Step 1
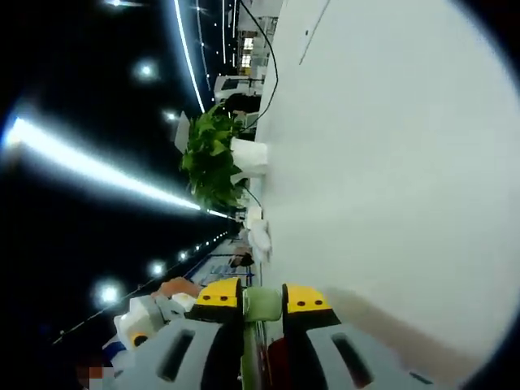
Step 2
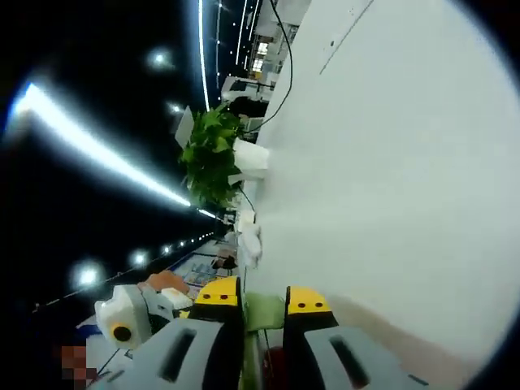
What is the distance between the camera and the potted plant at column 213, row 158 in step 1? ~49.5 centimeters
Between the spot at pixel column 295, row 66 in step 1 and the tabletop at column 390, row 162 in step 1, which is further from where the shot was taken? the spot at pixel column 295, row 66 in step 1
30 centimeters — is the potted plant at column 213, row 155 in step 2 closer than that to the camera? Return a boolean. false
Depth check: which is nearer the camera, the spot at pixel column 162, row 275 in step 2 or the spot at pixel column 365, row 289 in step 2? the spot at pixel column 365, row 289 in step 2
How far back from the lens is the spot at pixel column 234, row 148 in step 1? ~55.8 centimeters
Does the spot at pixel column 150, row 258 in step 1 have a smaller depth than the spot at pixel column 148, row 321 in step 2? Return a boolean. false
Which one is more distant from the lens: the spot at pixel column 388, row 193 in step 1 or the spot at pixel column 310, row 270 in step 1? the spot at pixel column 310, row 270 in step 1
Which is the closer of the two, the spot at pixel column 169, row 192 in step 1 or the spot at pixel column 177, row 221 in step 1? the spot at pixel column 169, row 192 in step 1
